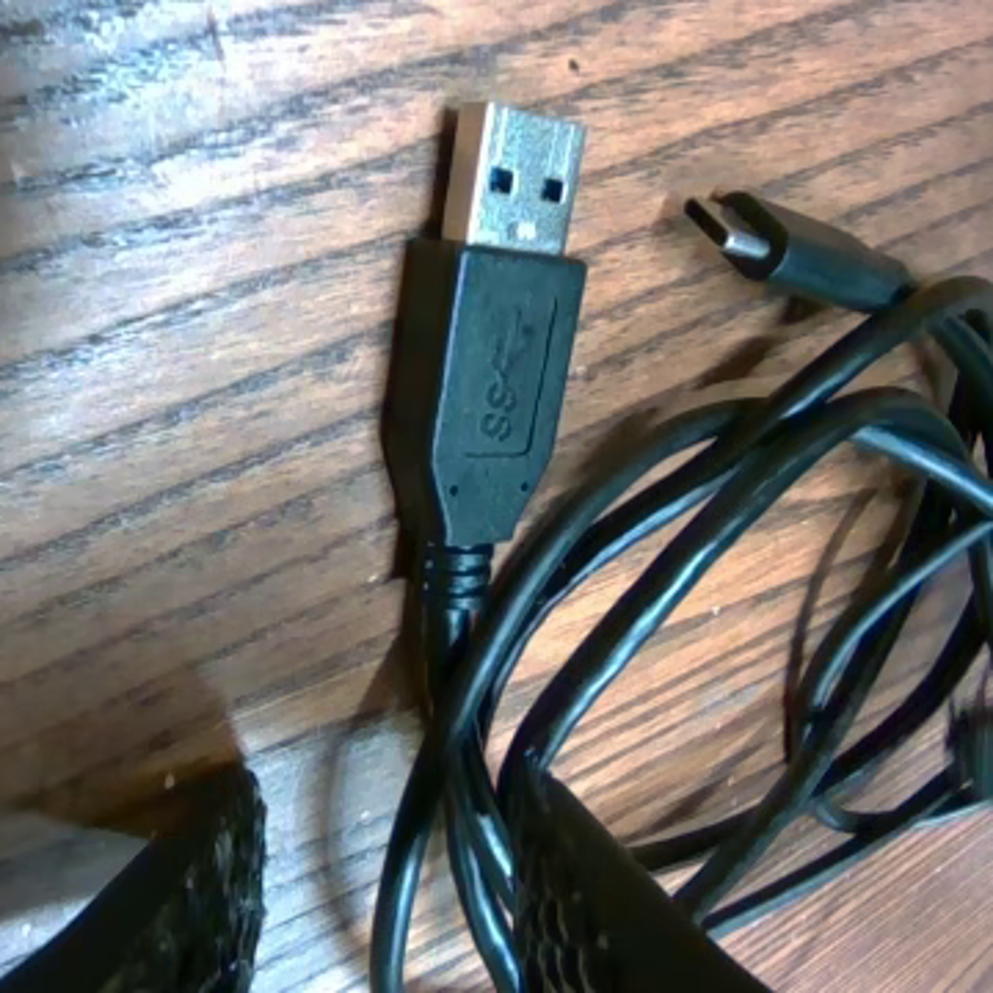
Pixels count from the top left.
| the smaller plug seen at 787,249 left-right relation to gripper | Right. |
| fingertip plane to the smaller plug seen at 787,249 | 2.9 cm. |
